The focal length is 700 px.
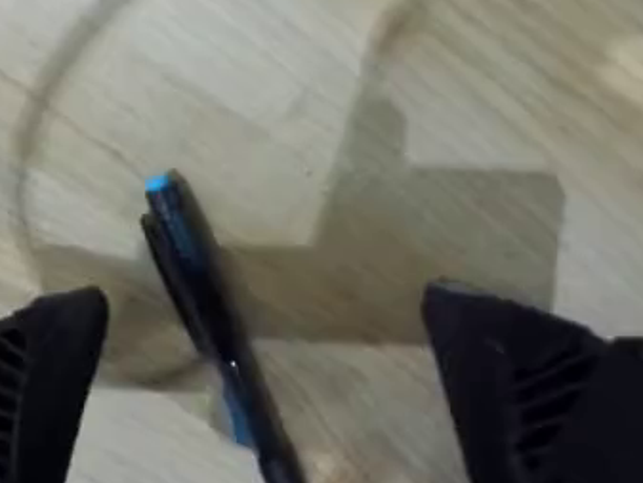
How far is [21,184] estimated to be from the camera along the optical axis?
0.20m

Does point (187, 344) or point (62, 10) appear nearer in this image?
point (62, 10)

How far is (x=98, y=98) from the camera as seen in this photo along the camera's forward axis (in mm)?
190

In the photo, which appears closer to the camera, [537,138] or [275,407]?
[537,138]

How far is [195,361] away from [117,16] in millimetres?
105

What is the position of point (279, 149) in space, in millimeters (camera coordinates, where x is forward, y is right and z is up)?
(194, -12, 25)

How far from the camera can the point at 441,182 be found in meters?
0.20

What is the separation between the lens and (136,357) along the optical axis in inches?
8.59

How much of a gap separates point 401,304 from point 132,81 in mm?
100

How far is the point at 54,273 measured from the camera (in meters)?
0.21

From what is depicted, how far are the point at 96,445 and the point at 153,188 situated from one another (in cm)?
9.9

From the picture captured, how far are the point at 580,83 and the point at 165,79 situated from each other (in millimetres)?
109

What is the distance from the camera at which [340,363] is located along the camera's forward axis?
21.7 centimetres

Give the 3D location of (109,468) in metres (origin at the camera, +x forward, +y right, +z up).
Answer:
(0.233, -0.073, -0.078)

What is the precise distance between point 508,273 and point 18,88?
14.8 centimetres

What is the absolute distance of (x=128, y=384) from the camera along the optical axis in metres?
0.22

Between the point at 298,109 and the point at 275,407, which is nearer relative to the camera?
the point at 298,109

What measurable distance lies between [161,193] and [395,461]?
115mm

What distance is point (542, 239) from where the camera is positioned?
0.20 metres

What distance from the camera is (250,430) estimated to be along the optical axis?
0.22m

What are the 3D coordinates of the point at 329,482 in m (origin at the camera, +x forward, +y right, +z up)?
(0.232, 0.002, -0.080)
